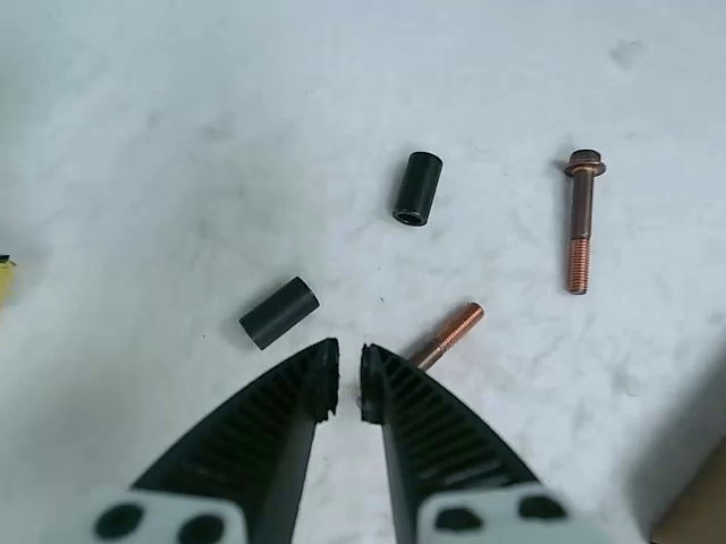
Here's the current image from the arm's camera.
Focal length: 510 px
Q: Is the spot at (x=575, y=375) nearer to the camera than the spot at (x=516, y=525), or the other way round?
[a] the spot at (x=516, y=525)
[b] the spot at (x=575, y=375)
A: a
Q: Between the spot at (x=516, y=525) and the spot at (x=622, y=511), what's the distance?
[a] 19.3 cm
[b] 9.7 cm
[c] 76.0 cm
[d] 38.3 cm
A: a
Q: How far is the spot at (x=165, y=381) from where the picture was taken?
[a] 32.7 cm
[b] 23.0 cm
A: b
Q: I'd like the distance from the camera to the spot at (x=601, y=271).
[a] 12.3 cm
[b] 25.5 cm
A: b
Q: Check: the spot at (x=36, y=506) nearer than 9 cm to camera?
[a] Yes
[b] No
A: b
